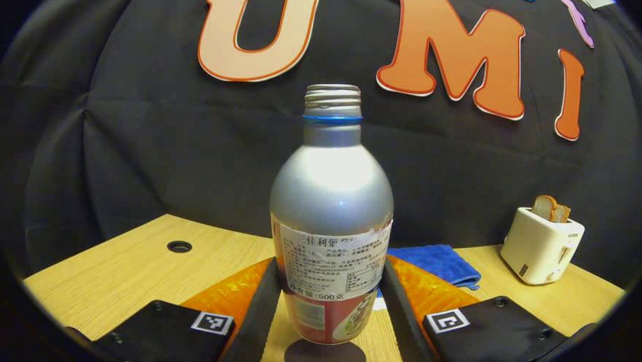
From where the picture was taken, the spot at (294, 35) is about 0.357 metres away.
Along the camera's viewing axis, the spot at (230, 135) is 0.430 metres out.
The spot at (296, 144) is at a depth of 0.437 metres.
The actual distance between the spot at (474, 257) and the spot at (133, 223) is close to 0.866 metres.
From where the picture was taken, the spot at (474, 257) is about 0.430 metres away.
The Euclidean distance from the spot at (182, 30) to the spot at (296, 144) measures 0.429 metres.
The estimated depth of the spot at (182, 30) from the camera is 0.362 metres.
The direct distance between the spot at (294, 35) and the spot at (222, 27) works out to 0.173 metres.
